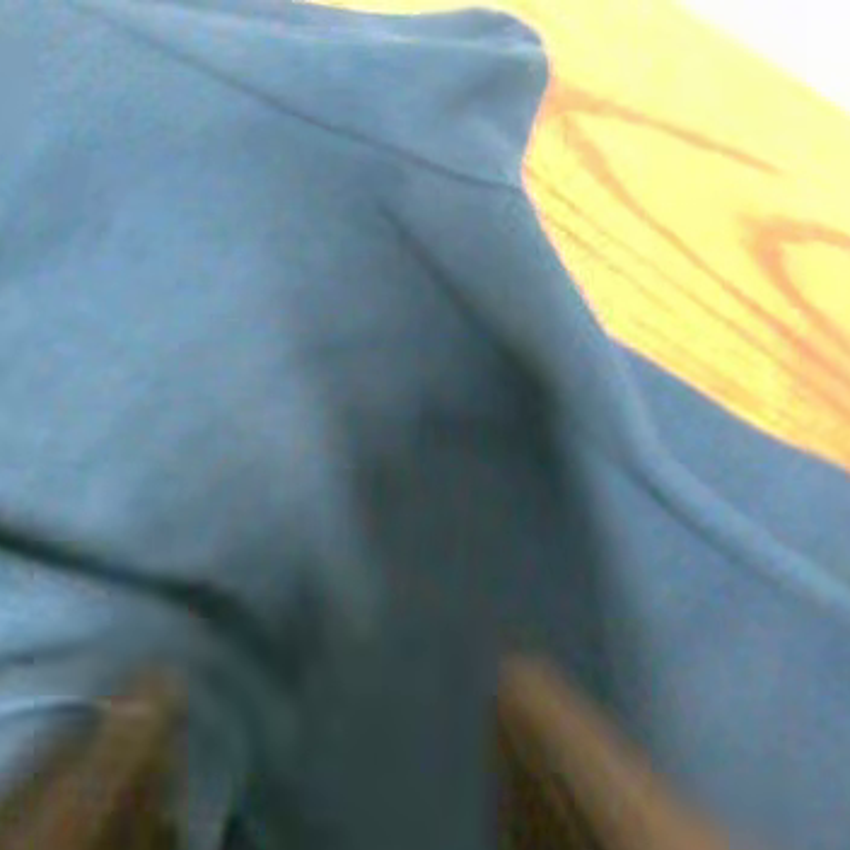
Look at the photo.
<question>How far ahead of the fingertips, in the direction they point, is the teal cloth located at 368,556? Use cm.</question>
<answer>9.1</answer>
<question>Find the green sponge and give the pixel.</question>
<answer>Not in frame.</answer>
